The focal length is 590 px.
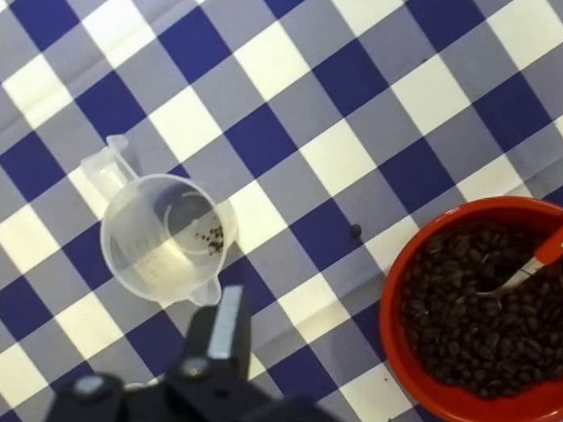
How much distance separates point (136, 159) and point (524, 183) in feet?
0.967

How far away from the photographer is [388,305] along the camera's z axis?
391 mm

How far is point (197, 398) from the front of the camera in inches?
4.17

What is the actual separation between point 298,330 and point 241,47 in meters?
0.222

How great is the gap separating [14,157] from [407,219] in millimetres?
314

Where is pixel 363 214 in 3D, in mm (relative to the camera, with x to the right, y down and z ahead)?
(63, 3, 446)

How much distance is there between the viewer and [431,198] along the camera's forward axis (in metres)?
0.439

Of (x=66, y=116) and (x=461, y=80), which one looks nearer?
(x=461, y=80)

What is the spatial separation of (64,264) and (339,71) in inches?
10.55

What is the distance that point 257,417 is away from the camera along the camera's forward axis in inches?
3.65

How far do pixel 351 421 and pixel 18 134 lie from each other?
35.1 cm

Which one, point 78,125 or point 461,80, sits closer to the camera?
point 461,80

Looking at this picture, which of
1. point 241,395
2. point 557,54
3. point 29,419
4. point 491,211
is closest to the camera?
point 241,395

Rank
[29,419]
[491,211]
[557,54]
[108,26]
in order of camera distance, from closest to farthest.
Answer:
[491,211]
[557,54]
[108,26]
[29,419]

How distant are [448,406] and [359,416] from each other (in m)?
0.087

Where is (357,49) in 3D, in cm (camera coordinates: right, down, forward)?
(5.6, -11.8, 43.5)

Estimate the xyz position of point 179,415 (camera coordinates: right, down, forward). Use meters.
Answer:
(-0.019, 0.039, 0.109)

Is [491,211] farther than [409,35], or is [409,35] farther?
[409,35]

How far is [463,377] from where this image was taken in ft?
1.378

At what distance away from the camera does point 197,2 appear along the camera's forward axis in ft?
1.460

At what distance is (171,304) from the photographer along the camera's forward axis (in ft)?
1.555

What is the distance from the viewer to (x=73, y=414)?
10.0 cm

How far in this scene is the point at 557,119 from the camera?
0.423 metres
